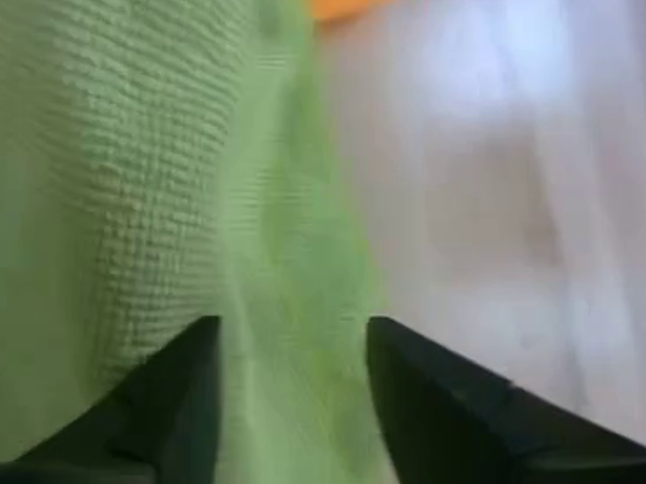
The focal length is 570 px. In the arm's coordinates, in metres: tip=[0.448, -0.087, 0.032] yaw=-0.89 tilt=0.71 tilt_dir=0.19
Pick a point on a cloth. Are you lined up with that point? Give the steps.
Cloth: at (283, 307)
Where the gripper would land, going straight down: (253, 354)
Error right in the image ≈ 0.009 m
Error up in the image ≈ 0.012 m
Image right, in the arm's axes = (cos(yaw), sin(yaw)) = (cos(-0.89), sin(-0.89)) = (0.629, -0.777)
Image up, in the arm's axes = (-sin(yaw), cos(yaw)) = (0.777, 0.629)
Move = error right × image right + error up × image up = 0.009 × (0.629, -0.777) + 0.012 × (0.777, 0.629) = (0.015, 0.001) m
New position = tip + move = (0.448, -0.087) + (0.015, 0.001) = (0.463, -0.086) m
Length of the move = √(0.015² + 0.001²) = 0.015 m
Lined up (within 0.02 m)? 0.015 < 0.02, so yes
